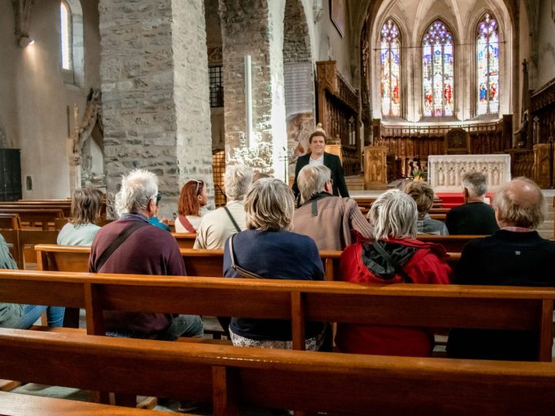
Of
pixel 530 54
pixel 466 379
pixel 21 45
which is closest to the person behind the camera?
pixel 466 379

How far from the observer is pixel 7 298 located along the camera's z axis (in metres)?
2.53

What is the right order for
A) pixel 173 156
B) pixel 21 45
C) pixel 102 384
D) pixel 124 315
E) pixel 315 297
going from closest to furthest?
pixel 102 384 → pixel 315 297 → pixel 124 315 → pixel 173 156 → pixel 21 45

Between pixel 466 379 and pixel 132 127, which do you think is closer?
pixel 466 379

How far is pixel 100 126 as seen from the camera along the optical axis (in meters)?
15.9

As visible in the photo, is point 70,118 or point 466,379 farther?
point 70,118

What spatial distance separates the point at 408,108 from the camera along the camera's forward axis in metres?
27.9

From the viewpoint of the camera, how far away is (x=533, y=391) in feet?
4.04

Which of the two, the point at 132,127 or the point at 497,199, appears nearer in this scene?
the point at 497,199

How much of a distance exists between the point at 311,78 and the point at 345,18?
841 centimetres

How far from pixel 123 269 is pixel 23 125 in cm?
1232

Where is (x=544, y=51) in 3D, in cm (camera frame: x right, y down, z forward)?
(935, -547, 1886)

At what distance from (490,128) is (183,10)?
70.7 feet

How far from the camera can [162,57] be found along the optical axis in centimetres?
668

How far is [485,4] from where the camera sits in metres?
26.4

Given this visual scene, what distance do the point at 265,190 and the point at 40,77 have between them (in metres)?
13.4

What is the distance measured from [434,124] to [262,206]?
85.4ft

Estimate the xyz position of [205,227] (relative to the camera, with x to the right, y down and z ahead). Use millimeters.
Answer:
(-465, 126, 3468)

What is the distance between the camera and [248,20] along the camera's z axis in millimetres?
10225

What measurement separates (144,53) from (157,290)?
5.11 m

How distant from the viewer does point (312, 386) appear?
136 cm

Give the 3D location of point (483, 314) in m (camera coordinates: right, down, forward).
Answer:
(0.78, 0.40, 2.04)

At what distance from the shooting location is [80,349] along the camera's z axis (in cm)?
149
